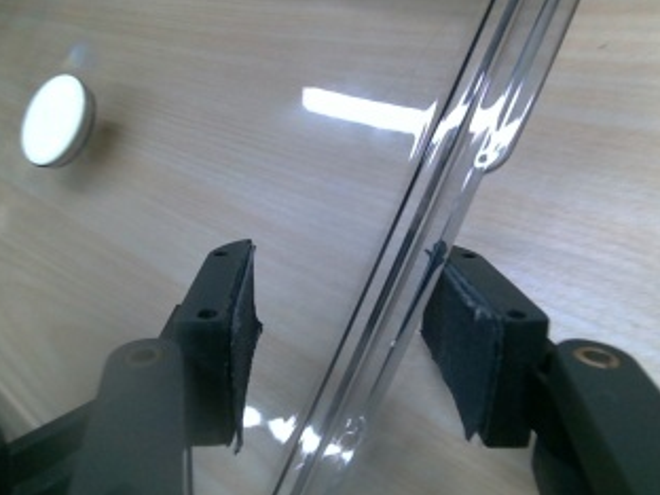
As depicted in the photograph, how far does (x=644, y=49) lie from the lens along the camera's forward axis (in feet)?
0.388

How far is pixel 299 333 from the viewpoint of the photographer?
11.2 centimetres

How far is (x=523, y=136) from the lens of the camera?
0.382 feet

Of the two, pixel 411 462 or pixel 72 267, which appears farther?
pixel 72 267

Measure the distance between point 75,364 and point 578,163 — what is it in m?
0.160

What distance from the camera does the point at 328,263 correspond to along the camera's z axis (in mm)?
111

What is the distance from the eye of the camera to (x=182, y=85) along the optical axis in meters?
0.175

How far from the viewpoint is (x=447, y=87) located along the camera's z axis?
0.116m

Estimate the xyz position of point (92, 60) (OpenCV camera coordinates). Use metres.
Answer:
(-0.110, -0.086, 0.204)

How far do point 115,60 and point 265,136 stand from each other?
0.339 feet

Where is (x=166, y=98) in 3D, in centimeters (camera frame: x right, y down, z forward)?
(-6.4, -5.9, 17.6)

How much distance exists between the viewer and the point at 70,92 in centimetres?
16.1

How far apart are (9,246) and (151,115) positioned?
8.1 cm

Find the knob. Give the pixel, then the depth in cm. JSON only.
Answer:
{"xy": [56, 119], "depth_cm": 16.0}

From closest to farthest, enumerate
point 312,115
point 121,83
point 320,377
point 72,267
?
point 320,377
point 312,115
point 72,267
point 121,83

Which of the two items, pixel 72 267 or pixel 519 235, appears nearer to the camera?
pixel 519 235

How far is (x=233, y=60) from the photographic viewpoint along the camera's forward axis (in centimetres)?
16.8

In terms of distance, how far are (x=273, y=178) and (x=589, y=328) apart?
0.285 ft
